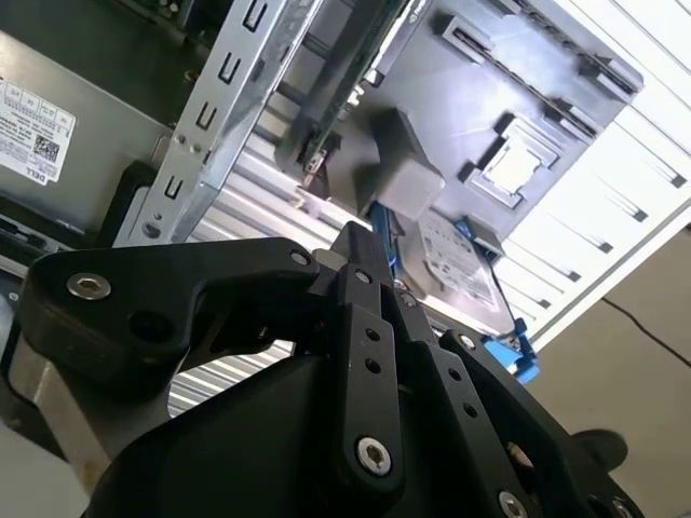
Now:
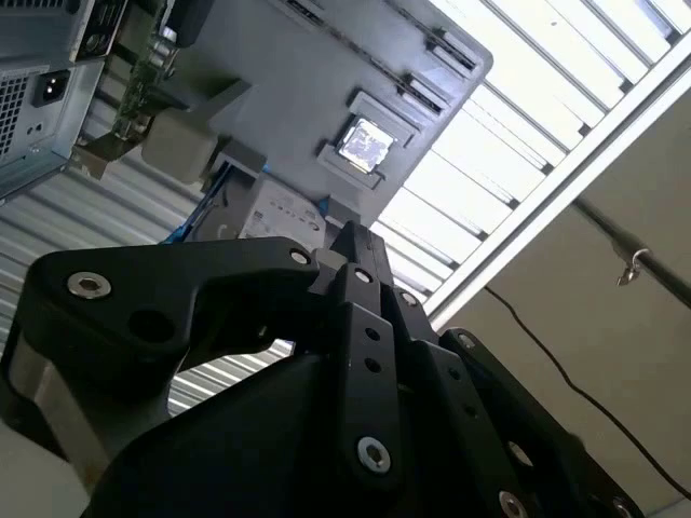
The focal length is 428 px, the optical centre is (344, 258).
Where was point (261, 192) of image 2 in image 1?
[418, 218]
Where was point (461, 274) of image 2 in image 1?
[581, 286]
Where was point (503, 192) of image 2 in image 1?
[629, 205]
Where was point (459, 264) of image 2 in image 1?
[580, 276]
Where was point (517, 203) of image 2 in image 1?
[644, 215]
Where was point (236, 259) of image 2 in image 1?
on the gripper
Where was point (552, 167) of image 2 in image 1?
[684, 180]
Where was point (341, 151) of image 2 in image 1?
[488, 174]
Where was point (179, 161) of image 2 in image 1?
[415, 202]
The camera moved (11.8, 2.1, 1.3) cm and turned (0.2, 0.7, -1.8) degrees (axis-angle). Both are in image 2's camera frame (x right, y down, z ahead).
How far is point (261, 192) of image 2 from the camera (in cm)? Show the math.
Same point in image 1: (418, 218)
Lens distortion: small
Without the rotation = (418, 218) rotated by (-0.2, -0.7, 1.8) degrees = (414, 222)
Parallax in x = 414 − 261 = 153 px
Pixels from centre = 414 − 344 = 70 px
Depth = (focal length × move right − pixels from centre × move ahead) / parallax = (428 × 11.8 − 70 × 1.3) / 153 = (5050.4 − 91) / 153 = 4959.4 / 153 = 32.4 cm
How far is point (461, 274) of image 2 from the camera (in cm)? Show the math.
Same point in image 1: (581, 286)
Lens distortion: small
Without the rotation = (581, 286) rotated by (-0.2, -0.7, 1.8) degrees = (573, 295)
Parallax in x = 573 − 461 = 112 px
Pixels from centre = 573 − 344 = 229 px
Depth = (focal length × move right − pixels from centre × move ahead) / parallax = (428 × 11.8 − 229 × 1.3) / 112 = (5050.4 − 297.7) / 112 = 4752.7 / 112 = 42.4 cm
